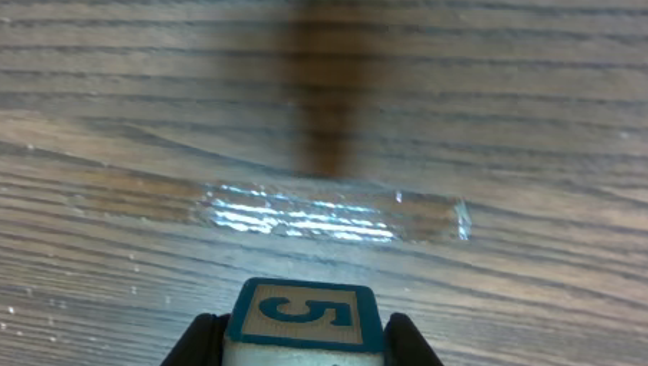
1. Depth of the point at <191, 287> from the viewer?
around 16.4 cm
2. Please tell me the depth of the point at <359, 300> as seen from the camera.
around 9.4 cm
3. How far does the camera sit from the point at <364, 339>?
around 8.2 cm
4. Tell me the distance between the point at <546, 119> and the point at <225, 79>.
around 9.0 cm
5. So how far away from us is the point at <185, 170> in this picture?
around 14.3 cm
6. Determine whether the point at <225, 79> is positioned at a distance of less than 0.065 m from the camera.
nope
